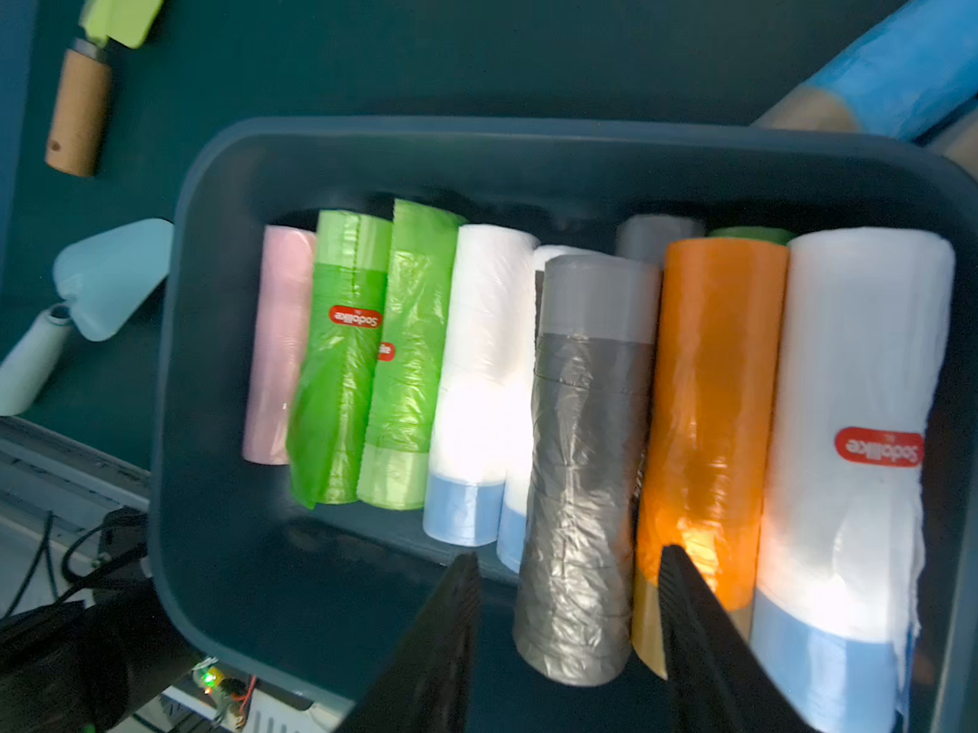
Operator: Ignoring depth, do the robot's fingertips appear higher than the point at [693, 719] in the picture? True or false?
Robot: true
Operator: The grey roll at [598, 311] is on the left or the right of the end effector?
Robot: right
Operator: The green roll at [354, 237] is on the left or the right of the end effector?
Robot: left
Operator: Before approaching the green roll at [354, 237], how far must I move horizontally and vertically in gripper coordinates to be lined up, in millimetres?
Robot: left by 109 mm; up by 41 mm
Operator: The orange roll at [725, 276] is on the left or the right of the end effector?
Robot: right
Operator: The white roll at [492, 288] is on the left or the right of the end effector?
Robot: left
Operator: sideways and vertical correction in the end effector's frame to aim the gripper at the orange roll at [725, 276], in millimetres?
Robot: right by 57 mm; up by 44 mm
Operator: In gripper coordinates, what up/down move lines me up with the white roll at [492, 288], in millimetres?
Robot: up by 23 mm
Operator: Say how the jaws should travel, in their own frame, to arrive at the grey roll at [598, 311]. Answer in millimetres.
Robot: right by 12 mm; up by 32 mm; forward by 81 mm
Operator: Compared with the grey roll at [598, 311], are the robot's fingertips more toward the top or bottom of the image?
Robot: bottom
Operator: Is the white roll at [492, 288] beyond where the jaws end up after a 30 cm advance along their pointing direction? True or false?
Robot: false
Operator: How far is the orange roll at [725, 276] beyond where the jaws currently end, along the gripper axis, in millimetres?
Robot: 80 mm
